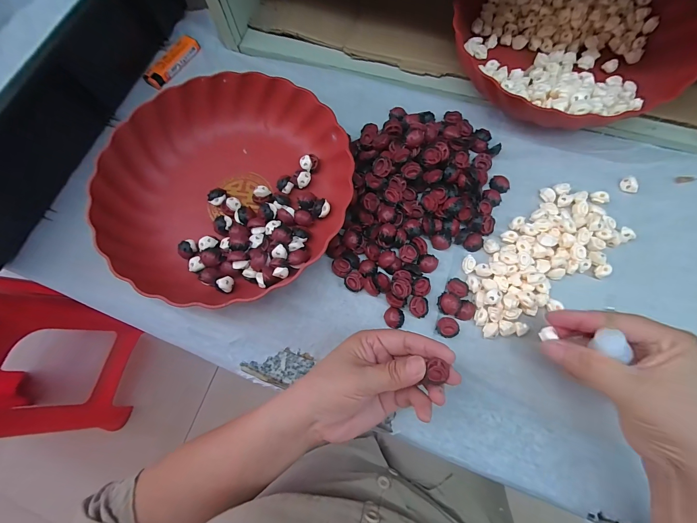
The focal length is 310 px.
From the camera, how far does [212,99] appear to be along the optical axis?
1.135 feet

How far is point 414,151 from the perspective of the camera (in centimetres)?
31.9

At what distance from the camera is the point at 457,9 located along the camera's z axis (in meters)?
0.337

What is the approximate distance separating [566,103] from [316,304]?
30.2 centimetres

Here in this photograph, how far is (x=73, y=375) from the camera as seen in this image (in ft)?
3.836

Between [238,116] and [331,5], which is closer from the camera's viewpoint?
[238,116]

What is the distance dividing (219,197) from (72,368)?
1.293m

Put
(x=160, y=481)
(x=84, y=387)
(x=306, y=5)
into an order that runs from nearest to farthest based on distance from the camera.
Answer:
(x=160, y=481) < (x=306, y=5) < (x=84, y=387)

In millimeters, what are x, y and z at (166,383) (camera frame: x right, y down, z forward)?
(-621, 418, 1073)

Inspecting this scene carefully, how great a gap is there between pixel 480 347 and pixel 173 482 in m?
0.286

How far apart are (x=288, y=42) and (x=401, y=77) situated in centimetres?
15.2

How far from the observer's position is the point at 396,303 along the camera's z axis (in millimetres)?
290

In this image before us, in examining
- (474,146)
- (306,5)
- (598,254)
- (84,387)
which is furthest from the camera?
(84,387)

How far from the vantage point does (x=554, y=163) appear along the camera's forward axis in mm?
336

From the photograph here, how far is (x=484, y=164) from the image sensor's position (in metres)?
0.338

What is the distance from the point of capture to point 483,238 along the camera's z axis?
31.7cm

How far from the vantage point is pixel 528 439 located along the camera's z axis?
269 mm

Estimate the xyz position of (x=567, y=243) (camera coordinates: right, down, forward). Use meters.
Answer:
(0.207, -0.017, 0.297)

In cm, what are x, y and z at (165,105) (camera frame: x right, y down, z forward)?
(-19.4, -16.5, 33.2)

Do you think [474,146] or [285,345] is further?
[474,146]

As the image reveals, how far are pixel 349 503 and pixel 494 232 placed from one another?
0.276 metres

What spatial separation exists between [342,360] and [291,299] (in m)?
0.087

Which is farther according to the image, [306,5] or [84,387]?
[84,387]
